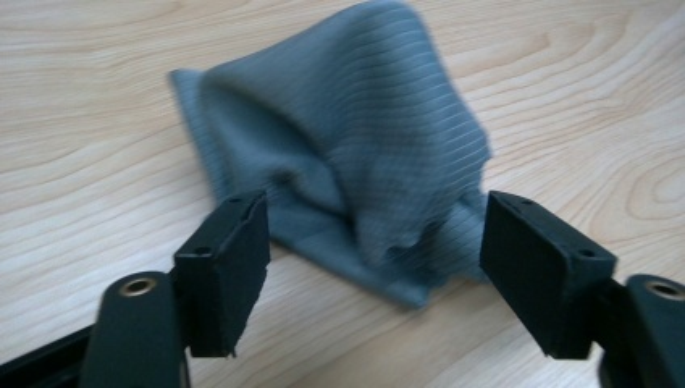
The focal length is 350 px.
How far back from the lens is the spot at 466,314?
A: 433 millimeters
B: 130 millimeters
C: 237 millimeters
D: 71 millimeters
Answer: B: 130 millimeters
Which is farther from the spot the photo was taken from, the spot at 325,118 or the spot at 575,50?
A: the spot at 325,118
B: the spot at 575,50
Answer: B: the spot at 575,50
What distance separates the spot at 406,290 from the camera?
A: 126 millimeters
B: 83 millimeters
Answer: A: 126 millimeters
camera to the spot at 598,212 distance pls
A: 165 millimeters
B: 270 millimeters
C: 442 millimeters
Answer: A: 165 millimeters
